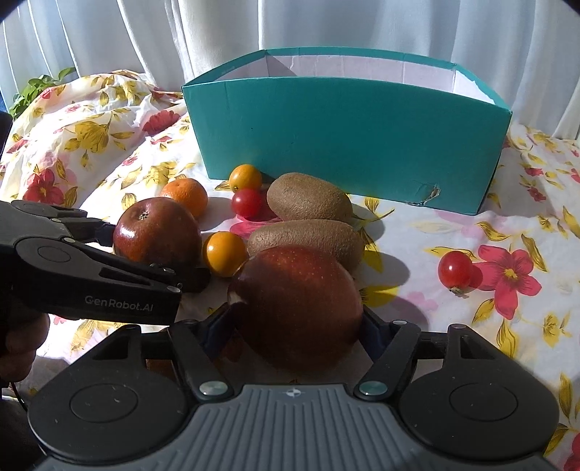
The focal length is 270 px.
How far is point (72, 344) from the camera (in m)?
0.157
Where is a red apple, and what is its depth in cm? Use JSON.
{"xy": [297, 306], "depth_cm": 10.2}
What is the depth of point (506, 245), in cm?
18.2
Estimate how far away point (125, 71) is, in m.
0.454
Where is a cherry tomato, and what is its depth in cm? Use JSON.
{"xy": [246, 201], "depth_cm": 22.2}
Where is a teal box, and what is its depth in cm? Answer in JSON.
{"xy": [413, 129], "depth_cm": 17.2}
